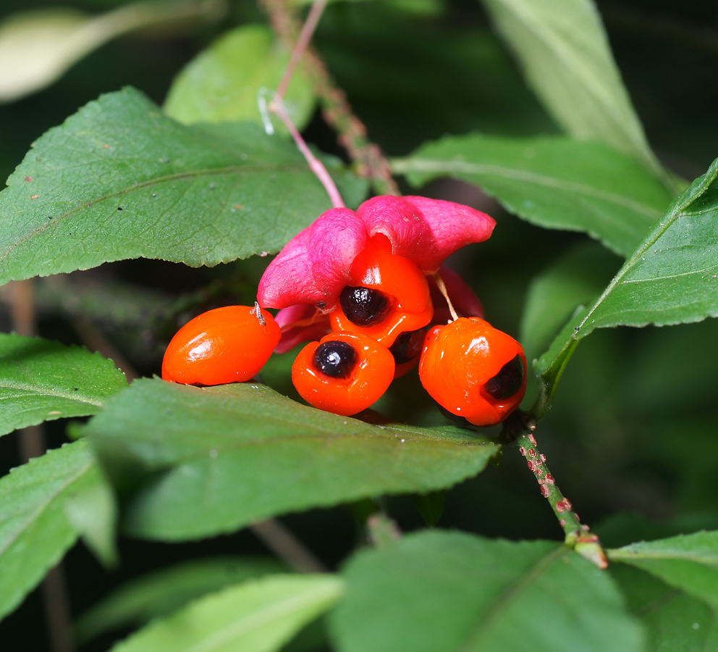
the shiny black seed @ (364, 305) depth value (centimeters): 6.5
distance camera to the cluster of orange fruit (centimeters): 6.5
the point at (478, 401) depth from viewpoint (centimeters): 6.5
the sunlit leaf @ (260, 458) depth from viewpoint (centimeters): 5.6
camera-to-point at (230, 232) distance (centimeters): 7.4
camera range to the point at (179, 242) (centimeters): 7.2
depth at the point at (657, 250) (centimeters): 6.9
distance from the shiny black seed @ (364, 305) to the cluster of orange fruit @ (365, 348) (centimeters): 0.3
